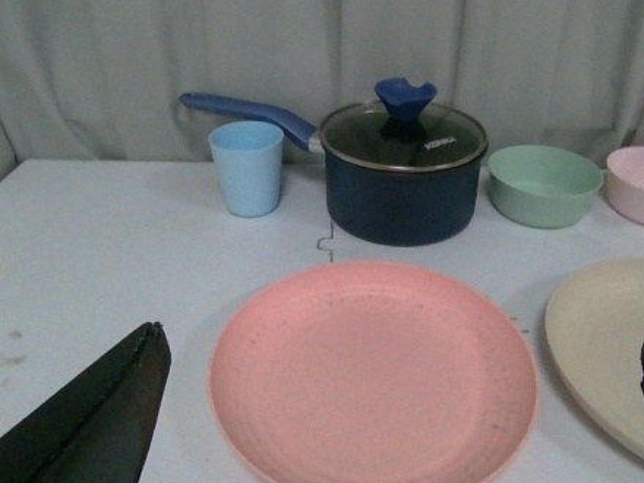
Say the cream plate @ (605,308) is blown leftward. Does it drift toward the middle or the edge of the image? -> The middle
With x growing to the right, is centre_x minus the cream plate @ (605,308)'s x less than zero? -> Yes
